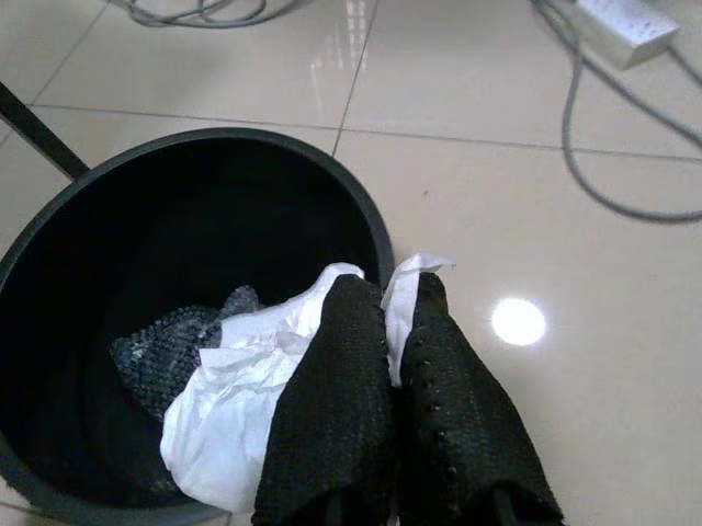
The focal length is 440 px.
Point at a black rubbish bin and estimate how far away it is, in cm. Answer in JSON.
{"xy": [199, 214], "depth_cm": 36.3}
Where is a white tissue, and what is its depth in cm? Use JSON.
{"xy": [400, 326], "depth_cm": 7.3}
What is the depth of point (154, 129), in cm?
67.5
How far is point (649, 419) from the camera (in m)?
0.406
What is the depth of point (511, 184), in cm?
55.4
